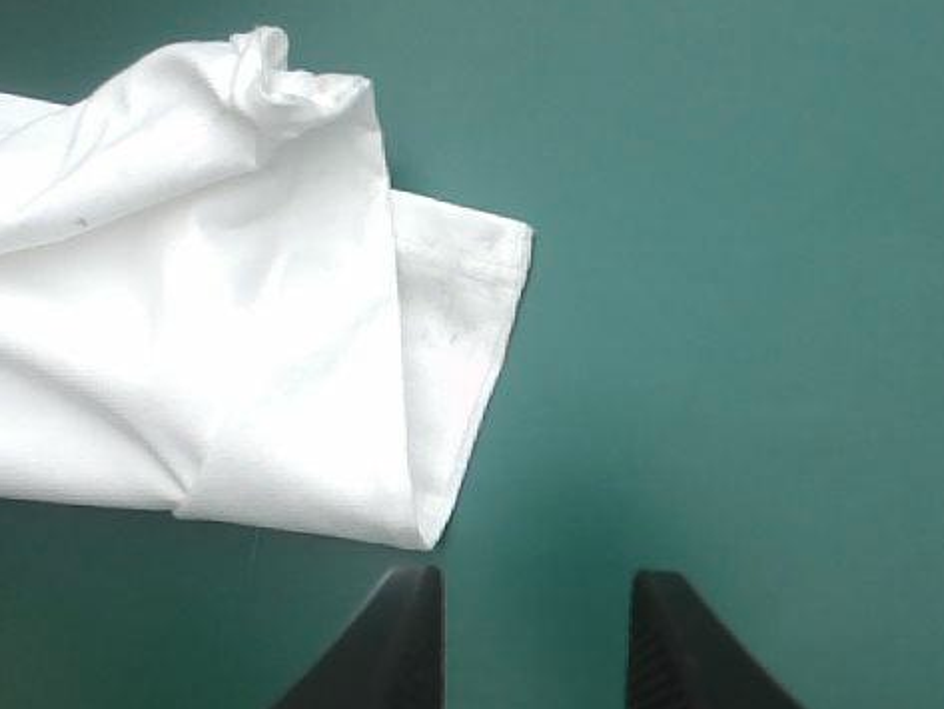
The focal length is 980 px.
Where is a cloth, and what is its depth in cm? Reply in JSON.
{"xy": [170, 298], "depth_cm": 30.5}
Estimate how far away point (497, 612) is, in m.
0.323
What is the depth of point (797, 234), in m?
0.332
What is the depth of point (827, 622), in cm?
31.5
